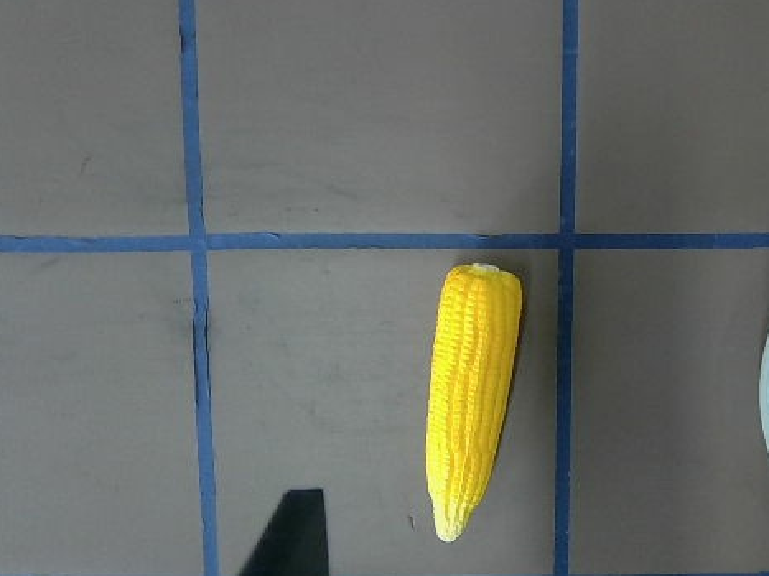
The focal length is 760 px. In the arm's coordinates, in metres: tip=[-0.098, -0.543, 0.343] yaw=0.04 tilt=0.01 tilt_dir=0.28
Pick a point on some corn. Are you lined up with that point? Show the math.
Corn: at (480, 306)
Going straight down, the gripper lands at: (509, 263)
Gap right in the picture: about -0.020 m
Gap up in the picture: about -0.018 m
Picture right, in the arm's axes = (cos(yaw), sin(yaw)) = (cos(0.04), sin(0.04)) = (0.999, 0.040)
Picture up, in the arm's axes = (-sin(yaw), cos(yaw)) = (-0.040, 0.999)
Move = gap right * picture right + gap up * picture up = -0.020 * (0.999, 0.040) + (-0.018) * (-0.040, 0.999) = (-0.019, -0.019) m
Target = tip + move = (-0.098, -0.543) + (-0.019, -0.019) = (-0.117, -0.562) m
Distance to move = sqrt((-0.019)^2 + (-0.019)^2) = 0.027 m
Lined up (within 0.02 m)? 0.027 >= 0.02, so no
